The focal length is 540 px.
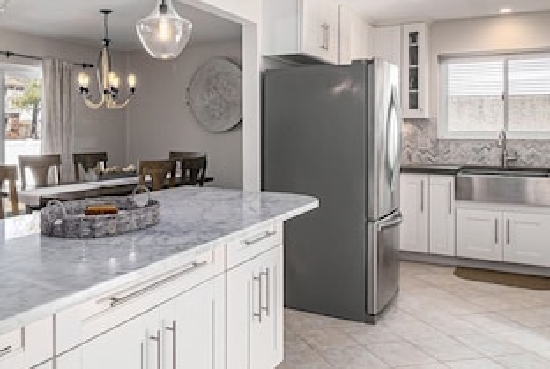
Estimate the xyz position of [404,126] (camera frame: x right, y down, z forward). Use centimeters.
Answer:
(134, -65, 611)

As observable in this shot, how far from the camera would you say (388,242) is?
161 inches

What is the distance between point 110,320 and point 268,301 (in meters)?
1.25

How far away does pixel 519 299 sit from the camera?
460cm

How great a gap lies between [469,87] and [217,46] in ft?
9.77

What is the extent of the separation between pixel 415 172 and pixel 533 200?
97cm

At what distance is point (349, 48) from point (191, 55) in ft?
8.81

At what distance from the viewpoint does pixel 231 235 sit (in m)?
2.02

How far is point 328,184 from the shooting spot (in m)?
3.92

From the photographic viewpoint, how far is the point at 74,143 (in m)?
6.63

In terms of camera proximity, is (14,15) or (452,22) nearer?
(14,15)

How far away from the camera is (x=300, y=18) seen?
3.97m

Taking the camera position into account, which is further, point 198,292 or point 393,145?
point 393,145

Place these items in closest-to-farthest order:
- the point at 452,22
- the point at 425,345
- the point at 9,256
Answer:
the point at 9,256 → the point at 425,345 → the point at 452,22

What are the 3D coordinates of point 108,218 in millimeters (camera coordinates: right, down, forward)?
(-606, 121, 1911)

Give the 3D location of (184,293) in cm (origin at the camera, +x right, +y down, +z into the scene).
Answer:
(-33, 38, 194)

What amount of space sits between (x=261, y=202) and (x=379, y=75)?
1.50 meters

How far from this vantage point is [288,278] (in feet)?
13.5

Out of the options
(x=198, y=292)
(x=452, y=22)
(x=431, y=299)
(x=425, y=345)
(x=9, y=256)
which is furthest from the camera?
(x=452, y=22)

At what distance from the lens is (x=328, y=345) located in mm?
3469

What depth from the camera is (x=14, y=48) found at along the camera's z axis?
569 cm

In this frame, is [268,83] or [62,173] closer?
[268,83]

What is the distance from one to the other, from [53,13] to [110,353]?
167 inches
